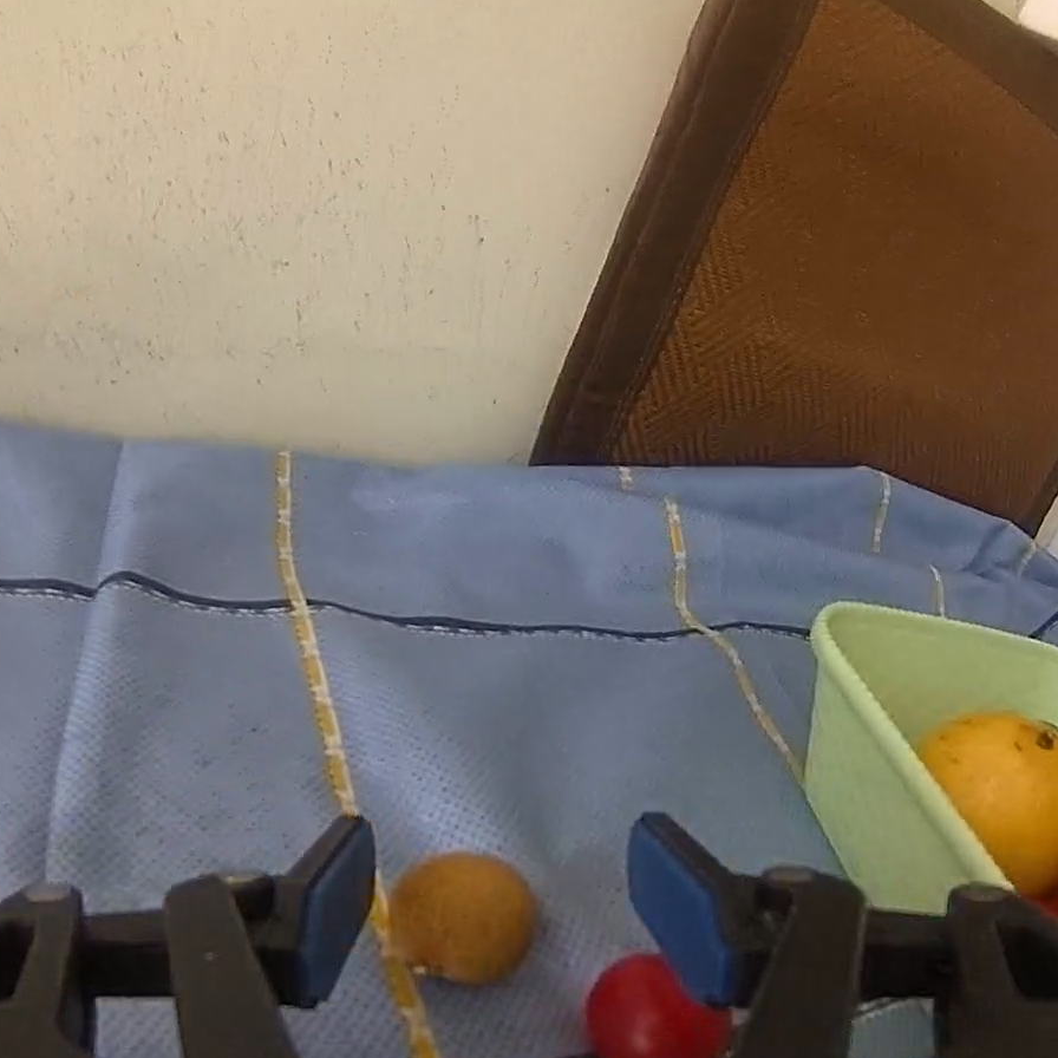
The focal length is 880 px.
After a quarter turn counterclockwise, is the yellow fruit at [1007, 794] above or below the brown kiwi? Above.
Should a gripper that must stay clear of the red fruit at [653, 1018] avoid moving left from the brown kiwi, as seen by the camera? No.
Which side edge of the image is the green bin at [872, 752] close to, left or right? Right.
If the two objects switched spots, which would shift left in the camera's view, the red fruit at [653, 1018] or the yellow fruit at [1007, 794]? The yellow fruit.
